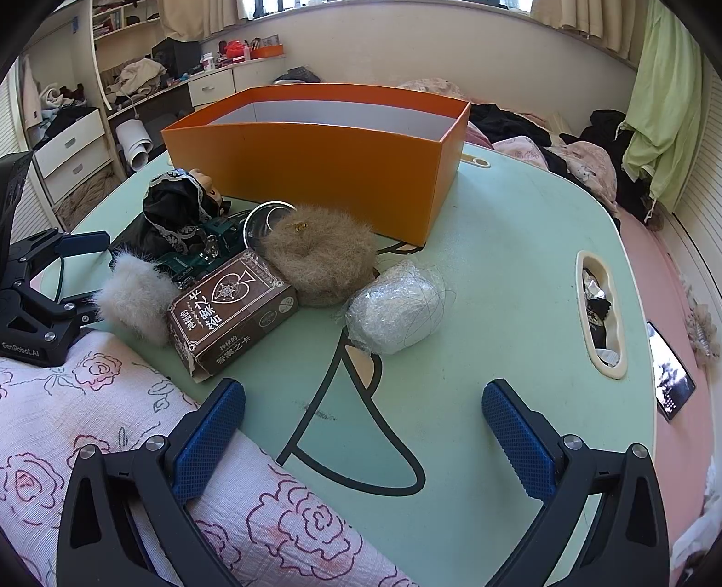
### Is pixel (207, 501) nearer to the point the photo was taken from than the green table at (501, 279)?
Yep

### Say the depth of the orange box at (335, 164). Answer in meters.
0.145 meters

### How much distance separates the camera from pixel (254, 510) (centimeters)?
6.5 centimeters

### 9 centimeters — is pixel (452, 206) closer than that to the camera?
Nope

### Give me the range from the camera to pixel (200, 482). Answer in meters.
0.062 meters

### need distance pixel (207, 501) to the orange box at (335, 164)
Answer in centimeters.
16.2 centimeters

